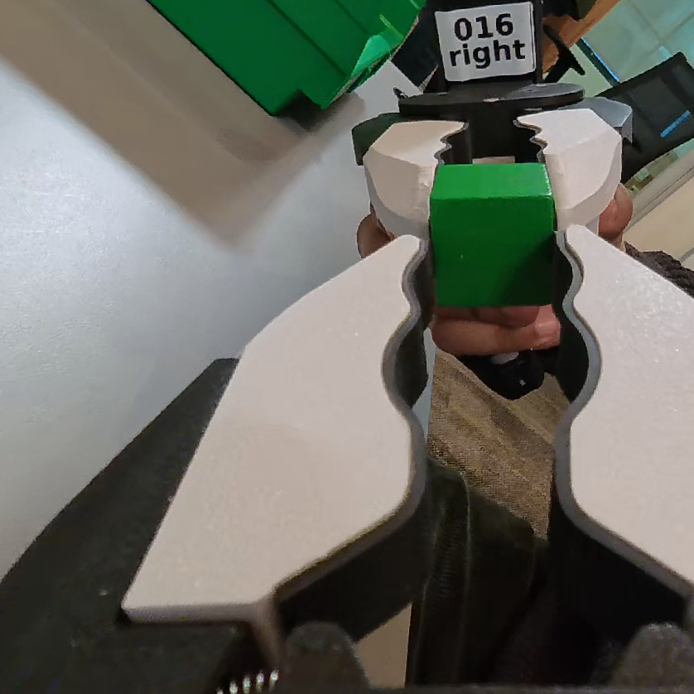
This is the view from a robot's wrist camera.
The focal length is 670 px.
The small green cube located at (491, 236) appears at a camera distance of 13.3 cm.
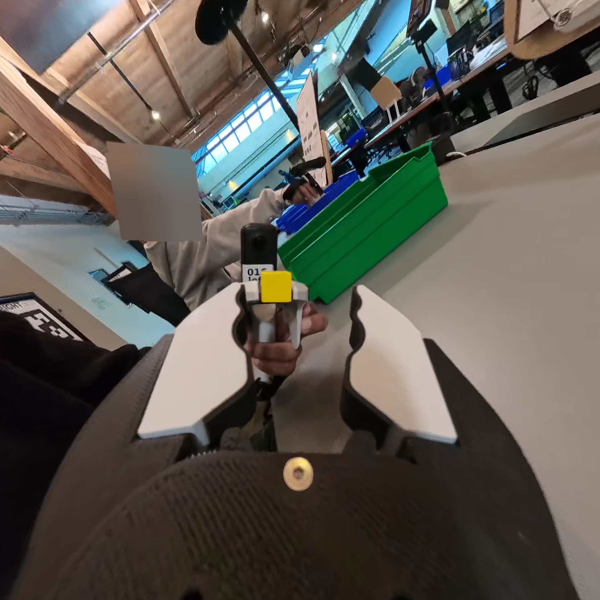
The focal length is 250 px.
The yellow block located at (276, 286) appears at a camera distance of 16.8 cm.
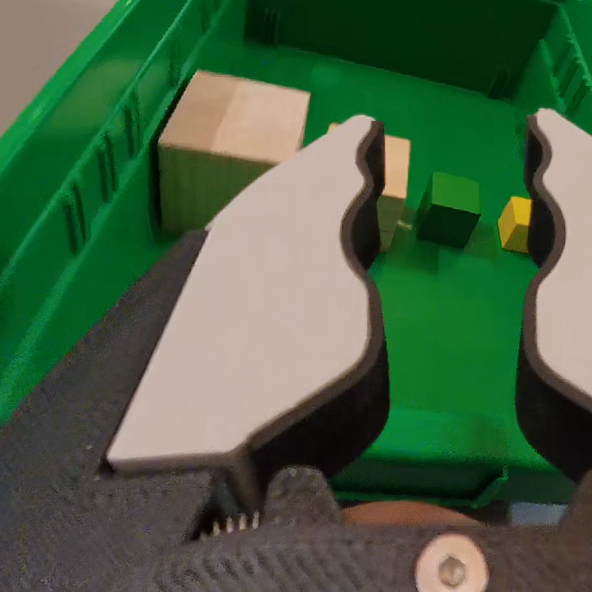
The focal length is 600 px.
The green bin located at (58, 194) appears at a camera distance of 19.0 cm.
